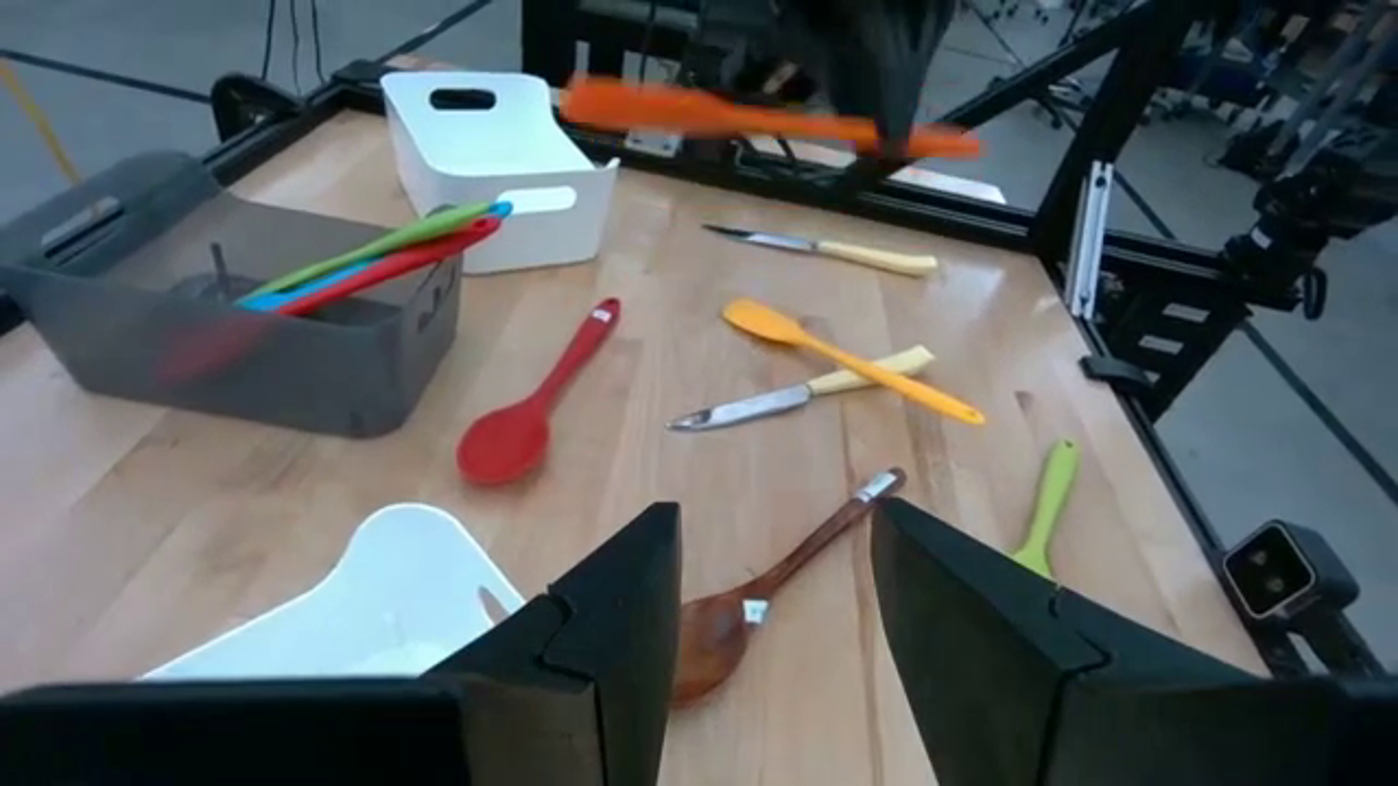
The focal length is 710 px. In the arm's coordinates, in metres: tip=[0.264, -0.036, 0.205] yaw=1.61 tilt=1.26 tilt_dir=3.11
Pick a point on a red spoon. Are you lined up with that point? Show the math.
Red spoon: pixel (536, 405)
Where the gripper would land, going straight down: below the image
Error right in the image: about -0.070 m
Error up in the image: about 0.243 m
Image right, in the arm's axes = (cos(yaw), sin(yaw)) = (cos(1.61), sin(1.61)) = (-0.039, 0.999)
Image up, in the arm's axes = (-sin(yaw), cos(yaw)) = (-0.999, -0.039)
Move = error right * image right + error up * image up = -0.070 * (-0.039, 0.999) + 0.243 * (-0.999, -0.039) = (-0.240, -0.079) m
New position = tip + move = (0.264, -0.036) + (-0.240, -0.079) = (0.024, -0.115) m
Length of the move = sqrt((-0.240)^2 + (-0.079)^2) = 0.253 m
Lined up (within 0.02 m)? 0.253 >= 0.02, so no
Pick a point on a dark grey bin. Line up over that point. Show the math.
Dark grey bin: pixel (132, 328)
Where the gripper would land, going straight down: below the image
Error right in the image: about -0.258 m
Error up in the image: about 0.208 m
Image right, in the arm's axes = (cos(yaw), sin(yaw)) = (cos(1.61), sin(1.61)) = (-0.039, 0.999)
Image up, in the arm's axes = (-sin(yaw), cos(yaw)) = (-0.999, -0.039)
Move = error right * image right + error up * image up = -0.258 * (-0.039, 0.999) + 0.208 * (-0.999, -0.039) = (-0.198, -0.266) m
New position = tip + move = (0.264, -0.036) + (-0.198, -0.266) = (0.066, -0.302) m
Length of the move = sqrt((-0.198)^2 + (-0.266)^2) = 0.332 m
Lined up to begin with (within 0.02 m)? 0.332 >= 0.02, so no
